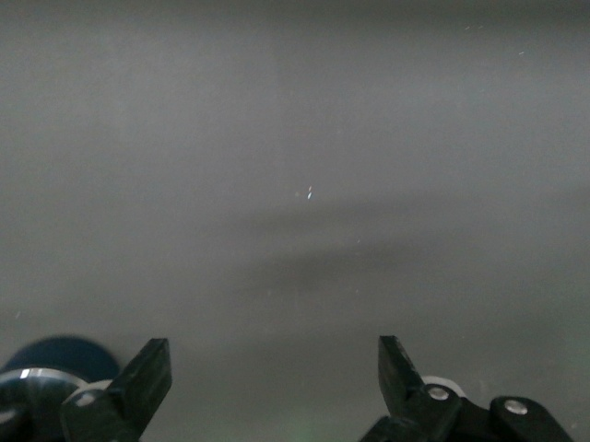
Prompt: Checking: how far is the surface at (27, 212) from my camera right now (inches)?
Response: 18.5 in.

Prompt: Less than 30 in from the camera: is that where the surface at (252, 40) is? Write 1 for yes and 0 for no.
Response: 1

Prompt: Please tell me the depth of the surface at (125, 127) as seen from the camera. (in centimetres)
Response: 46.9 cm.

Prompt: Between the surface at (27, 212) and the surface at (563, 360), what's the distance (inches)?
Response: 38.9 in.

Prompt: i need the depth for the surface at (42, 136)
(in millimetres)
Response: 452 mm.

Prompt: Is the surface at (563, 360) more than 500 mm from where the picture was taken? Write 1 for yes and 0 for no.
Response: 1

